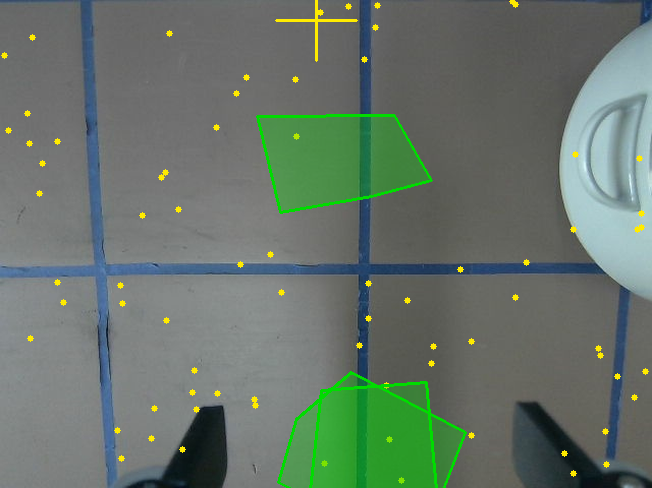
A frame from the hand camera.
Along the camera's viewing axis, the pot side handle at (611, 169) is 31.4 centimetres out.
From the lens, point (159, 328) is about 43.3 centimetres away.
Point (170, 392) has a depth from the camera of 44.1 centimetres.
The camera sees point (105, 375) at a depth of 43.8 centimetres.
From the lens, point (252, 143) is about 41.4 centimetres away.
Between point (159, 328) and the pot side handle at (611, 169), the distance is 38.7 centimetres.
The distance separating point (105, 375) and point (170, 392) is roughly 6.3 centimetres.
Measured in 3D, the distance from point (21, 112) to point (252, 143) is 20.3 centimetres.
